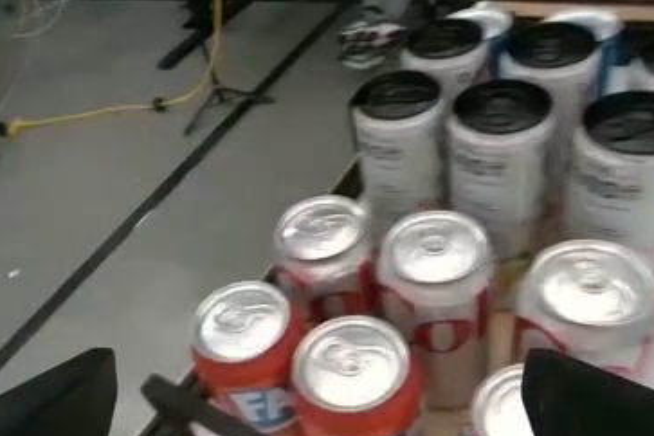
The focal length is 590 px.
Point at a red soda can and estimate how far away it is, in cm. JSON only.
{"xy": [321, 229], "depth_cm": 34.8}
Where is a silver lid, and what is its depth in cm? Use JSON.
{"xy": [350, 364], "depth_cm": 28.0}
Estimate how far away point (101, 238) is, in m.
2.161
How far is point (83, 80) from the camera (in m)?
3.147
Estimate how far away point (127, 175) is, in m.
2.410
